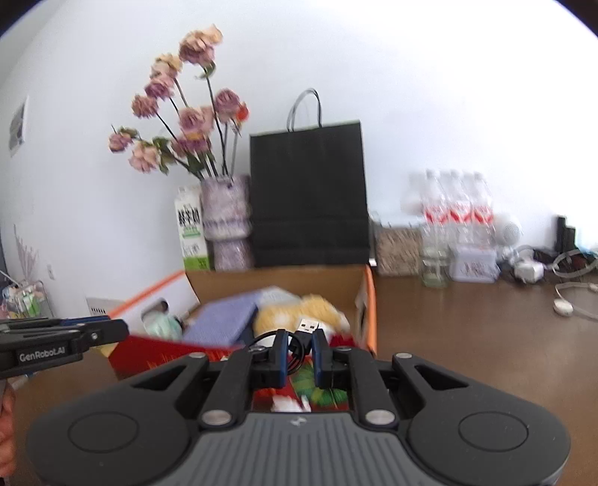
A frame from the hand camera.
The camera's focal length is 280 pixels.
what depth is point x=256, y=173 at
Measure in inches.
Roughly 23 inches
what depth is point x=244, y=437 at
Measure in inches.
Roughly 2 inches
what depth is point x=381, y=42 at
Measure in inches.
Roughly 20 inches
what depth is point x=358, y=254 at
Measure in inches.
Roughly 23 inches
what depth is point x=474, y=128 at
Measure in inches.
Roughly 20 inches
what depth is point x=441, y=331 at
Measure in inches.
Roughly 14 inches
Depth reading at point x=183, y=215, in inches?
Roughly 26 inches
